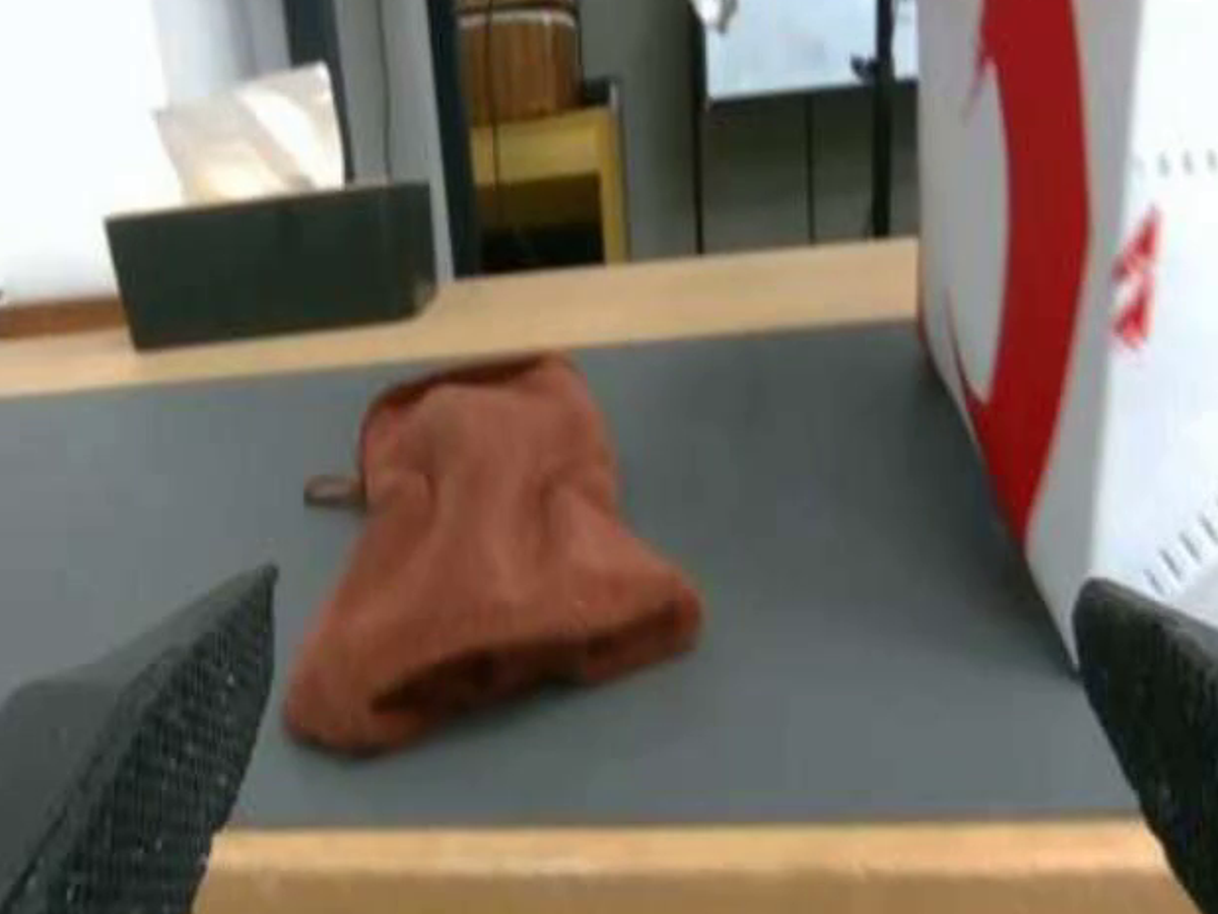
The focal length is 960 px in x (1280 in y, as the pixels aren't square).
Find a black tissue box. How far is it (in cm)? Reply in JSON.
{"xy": [282, 264], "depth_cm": 76.2}
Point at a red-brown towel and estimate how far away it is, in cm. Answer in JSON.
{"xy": [499, 580], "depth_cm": 26.3}
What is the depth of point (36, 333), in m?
0.91
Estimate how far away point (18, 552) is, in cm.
41.8
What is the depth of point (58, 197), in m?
0.93
